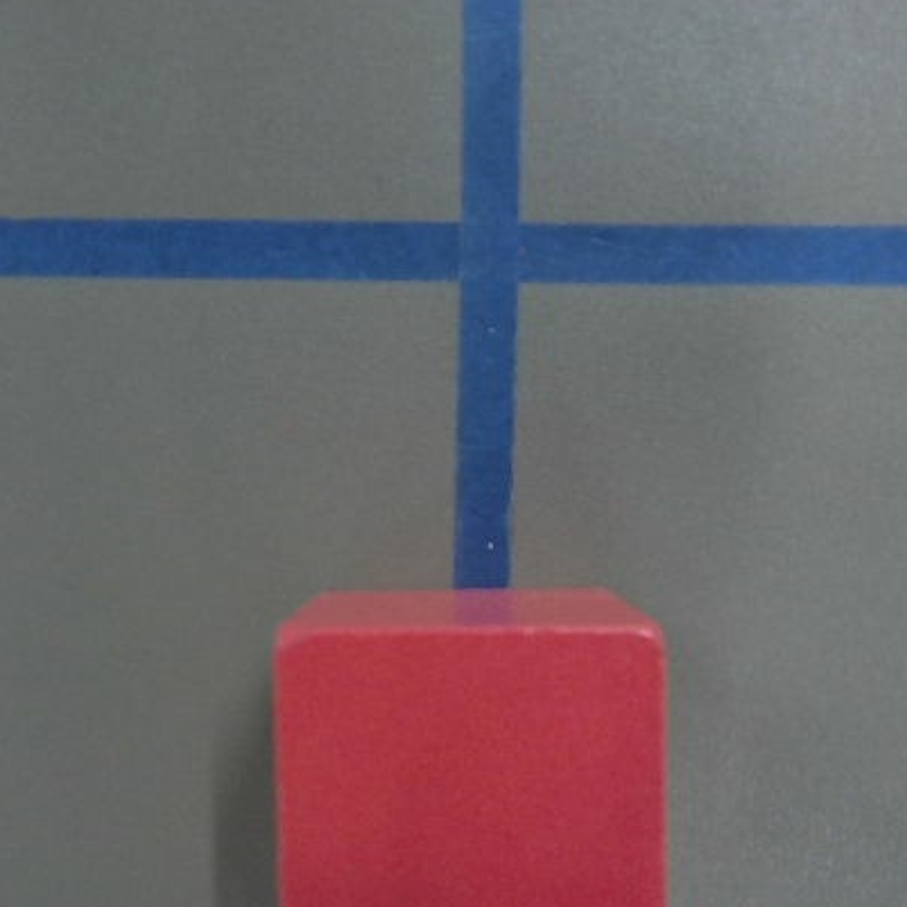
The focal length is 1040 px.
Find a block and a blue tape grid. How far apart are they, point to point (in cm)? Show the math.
Block: pixel (471, 738), depth ~ 13.2 cm
Blue tape grid: pixel (487, 252), depth ~ 18.0 cm
Gap across the image ~ 7.5 cm
Depth gap = 18.0 - 13.2 = 4.8 cm
Total distance = sqrt(gap across the image**2 + depth gap**2) = sqrt(7.5**2 + 4.8**2) = 8.9 cm
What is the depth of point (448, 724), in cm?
13.2
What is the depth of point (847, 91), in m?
0.176
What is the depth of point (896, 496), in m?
0.181
